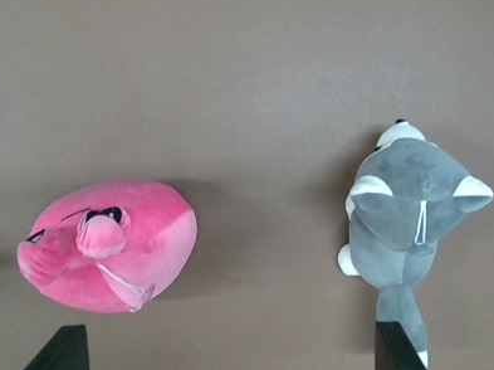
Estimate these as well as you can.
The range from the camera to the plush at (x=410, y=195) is 47.0 centimetres.
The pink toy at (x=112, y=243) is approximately 17.1 centimetres in width.
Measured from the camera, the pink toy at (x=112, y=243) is 43.7 centimetres away.
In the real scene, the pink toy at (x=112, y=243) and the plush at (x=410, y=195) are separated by 28.3 centimetres, point to point.
